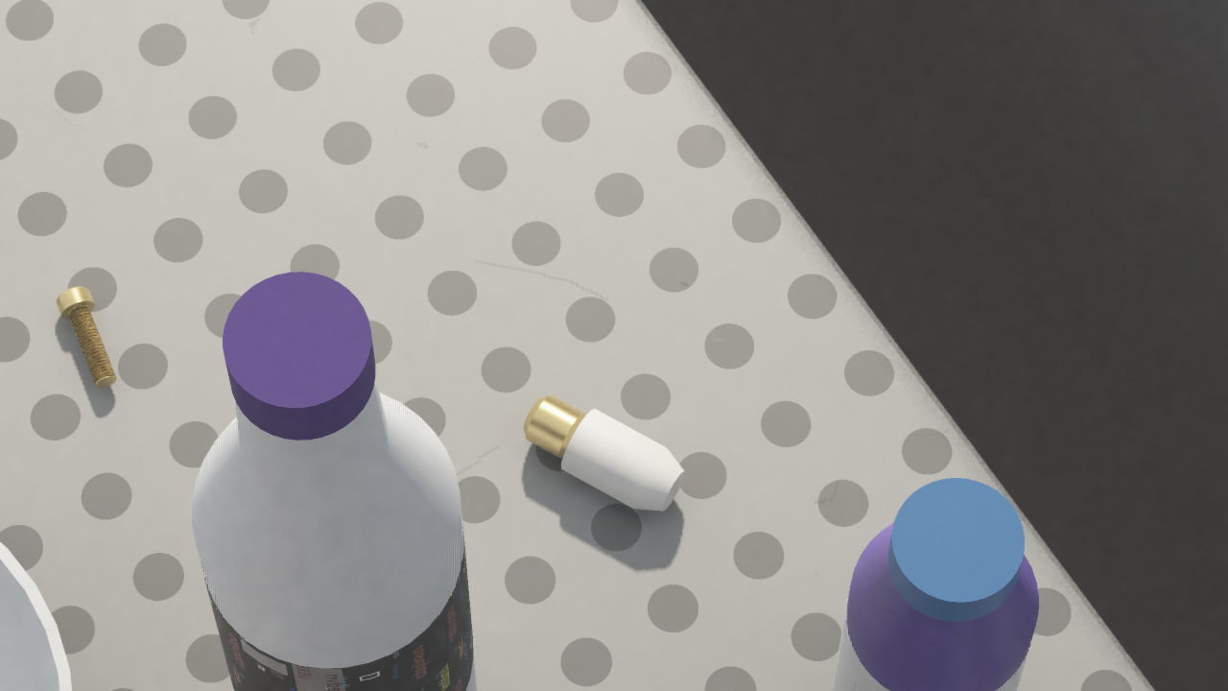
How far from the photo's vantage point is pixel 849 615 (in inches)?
36.42

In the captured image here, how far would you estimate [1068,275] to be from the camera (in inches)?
48.38

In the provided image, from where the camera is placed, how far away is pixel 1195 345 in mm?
1164

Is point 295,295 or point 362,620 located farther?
point 362,620

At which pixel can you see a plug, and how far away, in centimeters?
(605, 454), 101.2 centimeters

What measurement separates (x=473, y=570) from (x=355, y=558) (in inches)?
6.74

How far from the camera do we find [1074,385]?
127.7 centimetres

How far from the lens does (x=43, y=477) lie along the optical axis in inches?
40.47

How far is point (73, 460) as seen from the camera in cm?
103.0

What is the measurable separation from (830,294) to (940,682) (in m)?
0.17

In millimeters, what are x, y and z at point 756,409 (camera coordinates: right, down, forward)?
(38, 17, 1036)

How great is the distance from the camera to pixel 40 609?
0.98m

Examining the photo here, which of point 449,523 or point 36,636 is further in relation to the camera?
point 36,636

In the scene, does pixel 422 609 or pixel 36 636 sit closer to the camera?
pixel 422 609

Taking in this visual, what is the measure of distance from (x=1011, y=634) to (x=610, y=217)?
20.4 cm

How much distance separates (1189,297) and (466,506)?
24.7cm

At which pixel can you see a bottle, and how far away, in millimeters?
[328, 510], 835 millimeters

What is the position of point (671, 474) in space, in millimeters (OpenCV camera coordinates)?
(15, 33, 1012)

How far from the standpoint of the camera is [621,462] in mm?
1011
